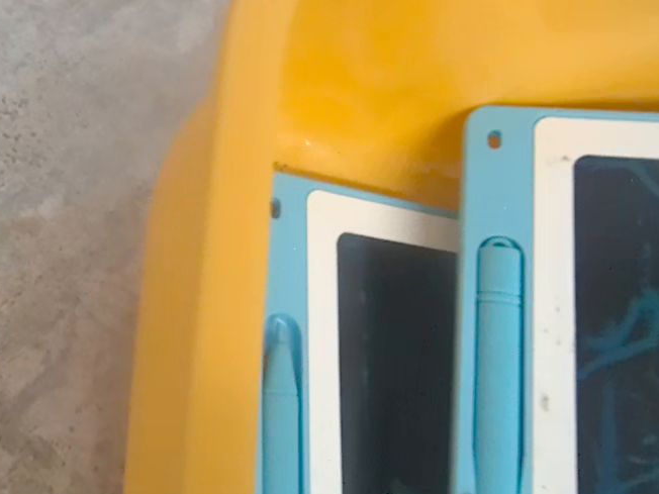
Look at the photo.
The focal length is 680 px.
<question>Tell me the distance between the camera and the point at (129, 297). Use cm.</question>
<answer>15.3 centimetres</answer>
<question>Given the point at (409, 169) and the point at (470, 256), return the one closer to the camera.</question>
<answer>the point at (470, 256)</answer>
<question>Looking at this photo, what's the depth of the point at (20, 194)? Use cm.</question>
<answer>14.2 centimetres</answer>
